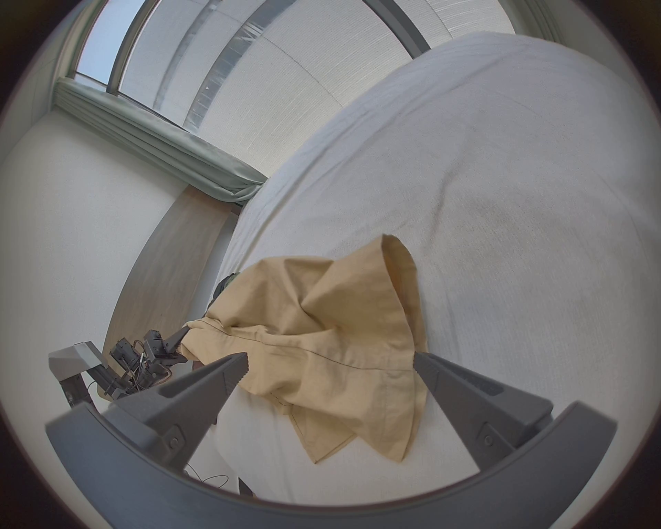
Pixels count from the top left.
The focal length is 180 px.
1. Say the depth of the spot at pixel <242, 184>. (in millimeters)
1159 mm.
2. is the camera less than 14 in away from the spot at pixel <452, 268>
Yep.
